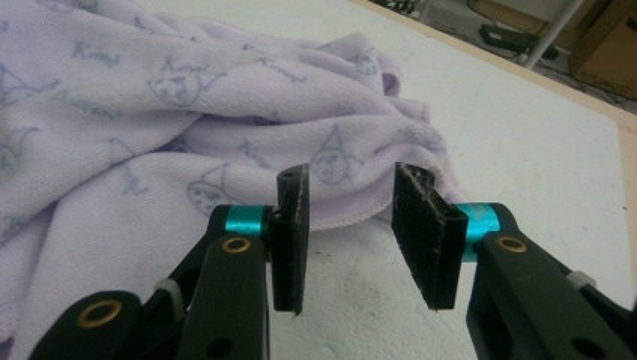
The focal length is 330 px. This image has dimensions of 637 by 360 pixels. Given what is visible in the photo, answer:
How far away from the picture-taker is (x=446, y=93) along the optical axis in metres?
0.282

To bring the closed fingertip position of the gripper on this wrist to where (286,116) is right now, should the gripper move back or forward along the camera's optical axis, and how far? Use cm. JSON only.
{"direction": "forward", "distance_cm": 3.6}

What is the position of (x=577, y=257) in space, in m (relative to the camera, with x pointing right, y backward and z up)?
(0.156, -0.194, -0.047)

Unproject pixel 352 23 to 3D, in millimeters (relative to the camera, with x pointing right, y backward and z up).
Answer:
(35, -336, 162)

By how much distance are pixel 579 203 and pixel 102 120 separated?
0.292m

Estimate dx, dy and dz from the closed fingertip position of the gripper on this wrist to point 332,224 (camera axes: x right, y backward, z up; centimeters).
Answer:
(-0.2, -3.6, -1.4)

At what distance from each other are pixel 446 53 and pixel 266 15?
0.184m

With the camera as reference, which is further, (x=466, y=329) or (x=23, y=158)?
(x=466, y=329)

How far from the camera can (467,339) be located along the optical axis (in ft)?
0.500

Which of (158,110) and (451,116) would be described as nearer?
(158,110)

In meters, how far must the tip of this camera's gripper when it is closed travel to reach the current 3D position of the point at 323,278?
0.063

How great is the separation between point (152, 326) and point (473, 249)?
6.8 cm

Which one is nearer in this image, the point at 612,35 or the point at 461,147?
the point at 461,147

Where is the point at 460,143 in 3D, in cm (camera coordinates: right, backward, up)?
(10.6, -24.3, 2.7)

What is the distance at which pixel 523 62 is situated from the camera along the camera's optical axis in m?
1.685

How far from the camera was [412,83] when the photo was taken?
0.283 metres

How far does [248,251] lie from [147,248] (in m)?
0.077

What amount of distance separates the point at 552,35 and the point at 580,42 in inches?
21.96

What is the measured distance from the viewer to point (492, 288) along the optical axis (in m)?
0.063

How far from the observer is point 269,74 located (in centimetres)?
14.5

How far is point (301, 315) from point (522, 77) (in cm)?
34.0

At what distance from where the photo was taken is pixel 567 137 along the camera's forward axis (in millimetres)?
273

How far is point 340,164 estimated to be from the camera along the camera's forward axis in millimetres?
137

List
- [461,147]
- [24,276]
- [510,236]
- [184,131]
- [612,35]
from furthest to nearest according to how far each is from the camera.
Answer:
[612,35] → [461,147] → [184,131] → [24,276] → [510,236]

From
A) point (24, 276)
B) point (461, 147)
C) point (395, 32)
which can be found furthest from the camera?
point (395, 32)

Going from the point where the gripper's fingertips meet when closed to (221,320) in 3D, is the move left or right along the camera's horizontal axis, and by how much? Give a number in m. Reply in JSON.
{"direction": "left", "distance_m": 0.024}

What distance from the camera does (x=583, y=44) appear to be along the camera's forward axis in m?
1.821
